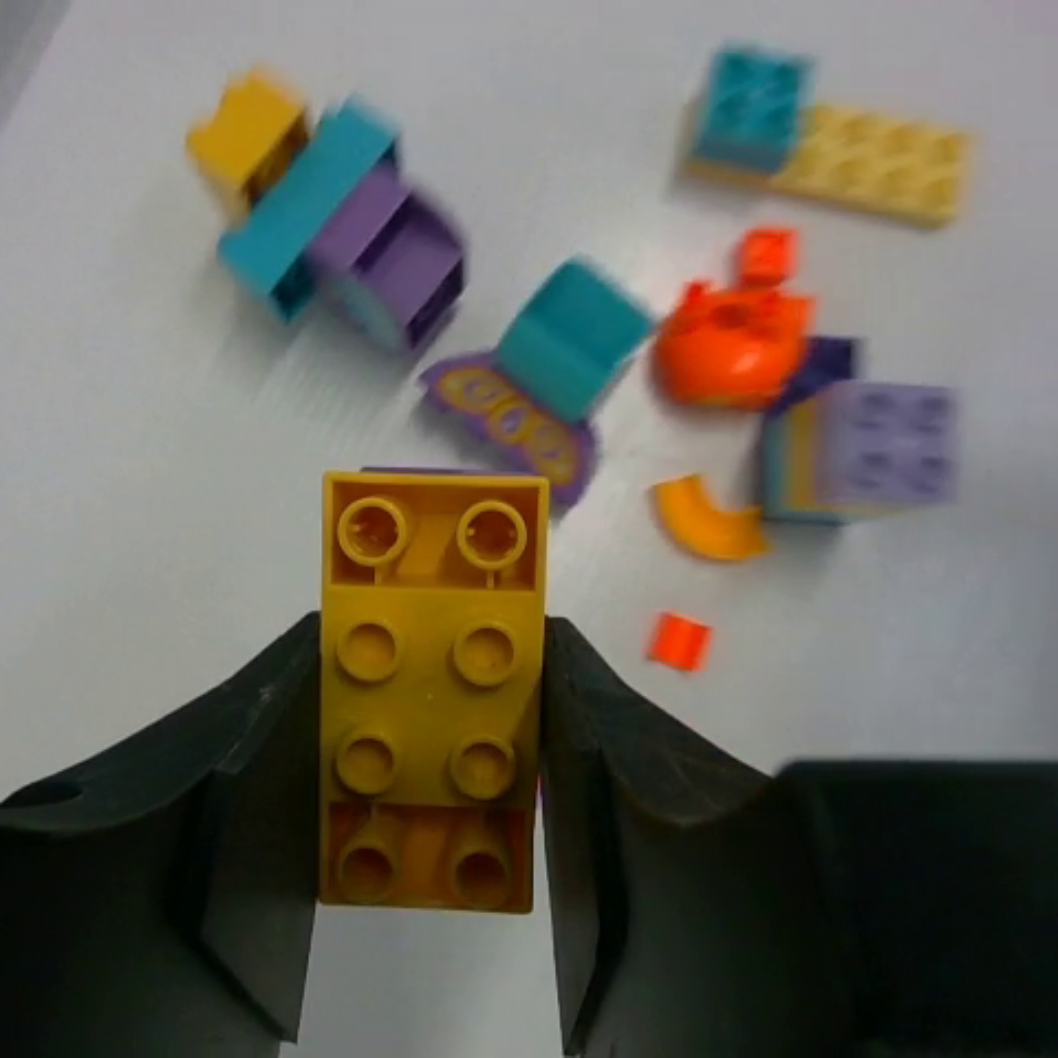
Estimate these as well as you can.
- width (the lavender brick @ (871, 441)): 0.034 m
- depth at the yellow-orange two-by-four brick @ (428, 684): 0.122 m
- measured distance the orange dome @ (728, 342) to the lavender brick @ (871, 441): 0.063 m
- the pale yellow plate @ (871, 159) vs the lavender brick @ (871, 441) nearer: the lavender brick
